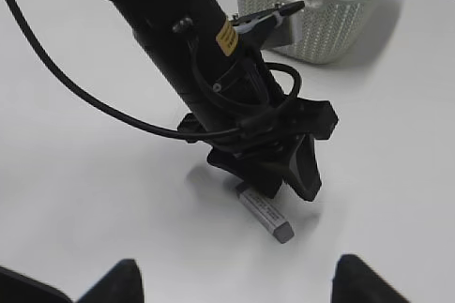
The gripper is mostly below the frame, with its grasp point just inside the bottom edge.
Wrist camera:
Q1. what move, relative to the hand itself, reaches the basket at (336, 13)
A rough figure will do. Write numbers in words.
A1. ten centimetres to the right, five centimetres up, thirty-eight centimetres forward

